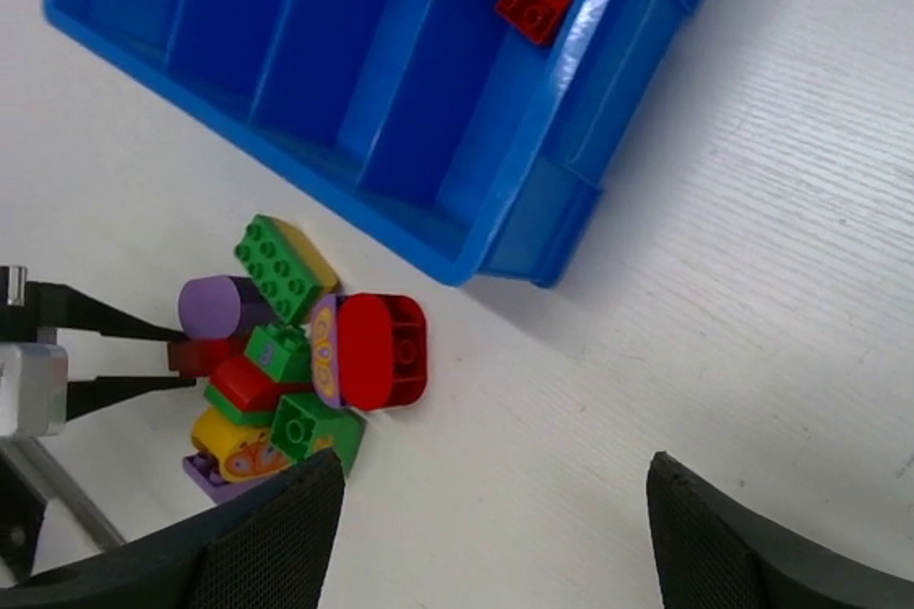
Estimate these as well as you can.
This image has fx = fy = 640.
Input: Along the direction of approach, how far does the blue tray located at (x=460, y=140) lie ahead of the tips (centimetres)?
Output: 22.9cm
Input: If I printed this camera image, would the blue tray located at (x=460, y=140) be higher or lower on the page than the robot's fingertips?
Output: higher
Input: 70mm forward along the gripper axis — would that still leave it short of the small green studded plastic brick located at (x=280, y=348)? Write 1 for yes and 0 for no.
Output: 1
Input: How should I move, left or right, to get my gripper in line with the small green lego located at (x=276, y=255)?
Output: left
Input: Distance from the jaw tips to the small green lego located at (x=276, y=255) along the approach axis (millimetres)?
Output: 216mm
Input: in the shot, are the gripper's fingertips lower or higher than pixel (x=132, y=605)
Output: higher
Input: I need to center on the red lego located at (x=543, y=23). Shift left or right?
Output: right
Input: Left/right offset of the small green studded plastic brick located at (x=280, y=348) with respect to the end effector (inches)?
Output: 5.1in left
